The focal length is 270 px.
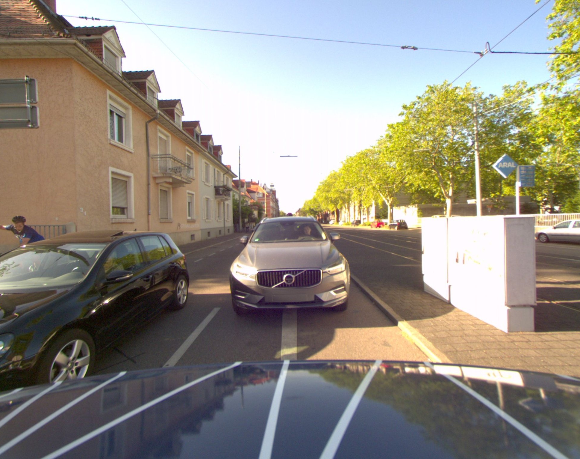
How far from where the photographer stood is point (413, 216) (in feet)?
149

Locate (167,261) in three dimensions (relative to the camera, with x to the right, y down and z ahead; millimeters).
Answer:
(-2202, 576, 4902)

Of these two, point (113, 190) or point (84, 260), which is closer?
point (84, 260)

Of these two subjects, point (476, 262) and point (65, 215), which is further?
point (65, 215)

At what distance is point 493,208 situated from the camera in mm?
41876

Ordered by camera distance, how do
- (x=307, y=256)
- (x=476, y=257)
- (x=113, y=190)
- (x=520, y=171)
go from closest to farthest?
1. (x=476, y=257)
2. (x=307, y=256)
3. (x=113, y=190)
4. (x=520, y=171)

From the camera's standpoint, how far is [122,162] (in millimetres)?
11806

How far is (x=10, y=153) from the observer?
356 inches

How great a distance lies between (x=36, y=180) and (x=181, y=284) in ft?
26.5

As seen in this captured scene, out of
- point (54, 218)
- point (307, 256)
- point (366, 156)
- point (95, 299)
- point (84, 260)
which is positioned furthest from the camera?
point (366, 156)

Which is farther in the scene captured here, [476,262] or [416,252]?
[416,252]

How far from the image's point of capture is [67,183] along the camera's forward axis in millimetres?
9071

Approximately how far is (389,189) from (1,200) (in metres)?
49.3

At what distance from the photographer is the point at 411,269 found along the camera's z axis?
8187 mm

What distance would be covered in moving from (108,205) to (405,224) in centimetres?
3717

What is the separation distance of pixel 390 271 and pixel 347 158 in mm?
55059

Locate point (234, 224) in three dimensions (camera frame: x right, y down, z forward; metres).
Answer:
(-7.24, -0.63, 35.25)

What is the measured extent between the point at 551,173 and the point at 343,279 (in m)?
52.6

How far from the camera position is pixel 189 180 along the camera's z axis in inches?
683

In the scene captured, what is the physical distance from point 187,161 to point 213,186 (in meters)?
6.26

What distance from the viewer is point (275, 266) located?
4069 millimetres

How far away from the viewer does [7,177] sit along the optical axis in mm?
9087

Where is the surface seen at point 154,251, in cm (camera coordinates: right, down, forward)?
(-232, 36, 463)
